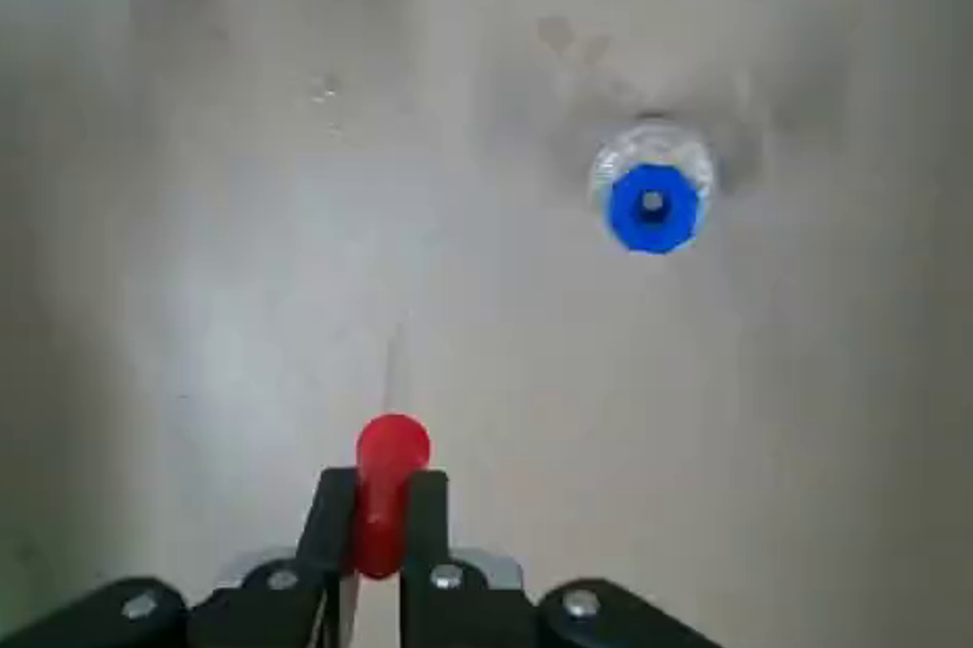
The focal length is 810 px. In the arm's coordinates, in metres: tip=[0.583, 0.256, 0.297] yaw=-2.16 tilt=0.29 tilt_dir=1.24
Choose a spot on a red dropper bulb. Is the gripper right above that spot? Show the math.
Red dropper bulb: pixel (386, 467)
Spot straight below the gripper: (569, 228)
Offset right in the picture ≈ 0.001 m
Offset up in the picture ≈ 0.010 m, after correcting for the viewing angle (in raw pixels, the point is below the landing spot)
Picture right, in the arm's axes = (cos(yaw), sin(yaw)) = (cos(-2.16), sin(-2.16)) = (-0.556, -0.831)
Picture up, in the arm's axes = (-sin(yaw), cos(yaw)) = (0.831, -0.556)
Move = offset right × picture right + offset up × picture up = 0.001 × (-0.556, -0.831) + 0.010 × (0.831, -0.556) = (0.008, -0.006) m
Goal = tip + move = (0.583, 0.256) + (0.008, -0.006) = (0.591, 0.250) m
Distance to move = √(0.008² + (-0.006)²) = 0.010 m
Lined up (within 0.02 m)? 0.010 < 0.02, so yes
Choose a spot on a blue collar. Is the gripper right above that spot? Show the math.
Blue collar: pixel (653, 201)
Spot straight below the gripper: (569, 228)
Offset right in the picture ≈ 0.044 m
Offset up in the picture ≈ 0.030 m
Picture right, in the arm's axes = (cos(yaw), sin(yaw)) = (cos(-2.16), sin(-2.16)) = (-0.556, -0.831)
Picture up, in the arm's axes = (-sin(yaw), cos(yaw)) = (0.831, -0.556)
Move = offset right × picture right + offset up × picture up = 0.044 × (-0.556, -0.831) + 0.030 × (0.831, -0.556) = (0.000, -0.053) m
Goal = tip + move = (0.583, 0.256) + (0.000, -0.053) = (0.583, 0.203) m
Distance to move = √(0.000² + (-0.053)²) = 0.053 m
Lined up (within 0.02 m)? 0.053 ≥ 0.02, so no
